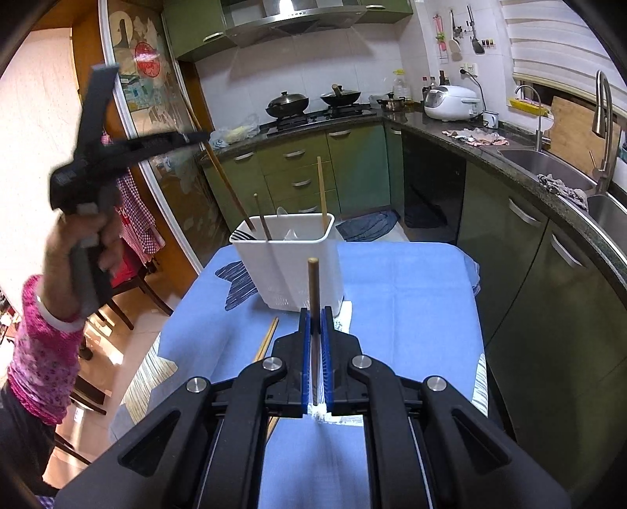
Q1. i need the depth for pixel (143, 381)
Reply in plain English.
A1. 338 mm from the camera.

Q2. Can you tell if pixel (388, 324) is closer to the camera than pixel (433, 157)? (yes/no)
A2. yes

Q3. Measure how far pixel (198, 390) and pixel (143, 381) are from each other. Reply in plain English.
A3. It's about 445 mm.

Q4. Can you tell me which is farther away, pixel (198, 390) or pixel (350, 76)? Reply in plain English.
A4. That would be pixel (350, 76).

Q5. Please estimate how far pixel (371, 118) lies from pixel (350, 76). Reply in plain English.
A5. Close to 649 mm.

